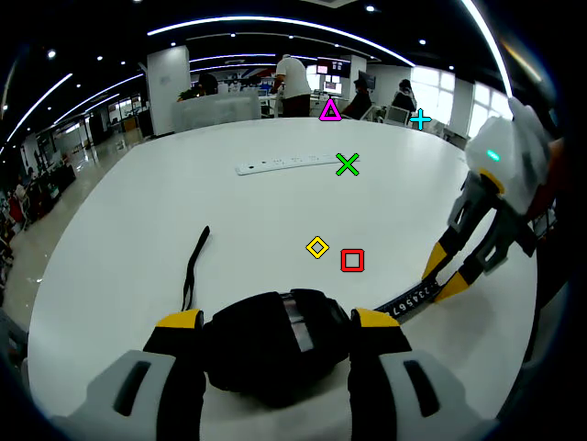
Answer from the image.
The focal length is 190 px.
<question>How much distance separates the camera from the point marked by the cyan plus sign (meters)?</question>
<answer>about 3.695 meters</answer>
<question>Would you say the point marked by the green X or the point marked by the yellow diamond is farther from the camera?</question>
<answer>the point marked by the green X</answer>
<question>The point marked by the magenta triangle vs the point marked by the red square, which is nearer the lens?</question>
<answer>the point marked by the red square</answer>
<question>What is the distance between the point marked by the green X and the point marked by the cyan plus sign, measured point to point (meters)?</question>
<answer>about 5.553 meters</answer>
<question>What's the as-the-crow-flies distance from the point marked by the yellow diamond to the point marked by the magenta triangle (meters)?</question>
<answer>about 3.798 meters</answer>
